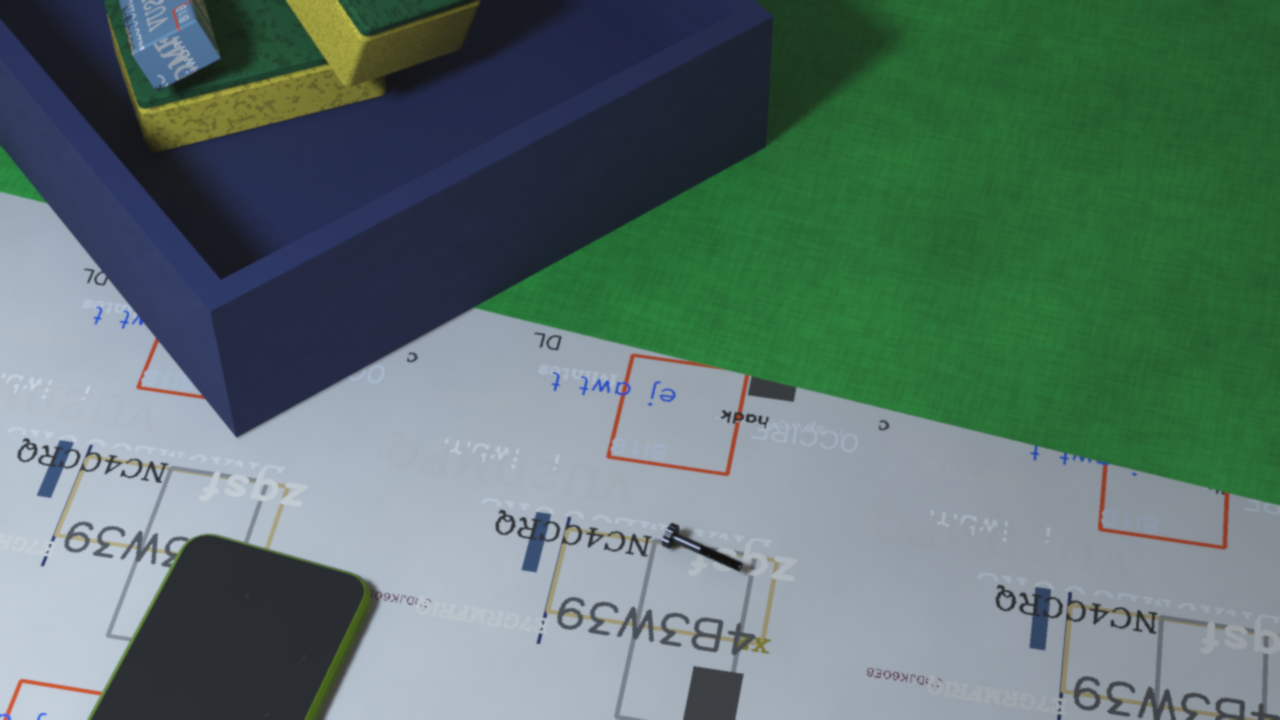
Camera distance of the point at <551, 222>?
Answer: roughly 39 inches
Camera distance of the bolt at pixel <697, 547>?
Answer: roughly 36 inches
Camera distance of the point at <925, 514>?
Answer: roughly 37 inches
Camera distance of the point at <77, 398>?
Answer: roughly 38 inches
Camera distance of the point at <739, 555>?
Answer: roughly 36 inches
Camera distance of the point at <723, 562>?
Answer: roughly 36 inches
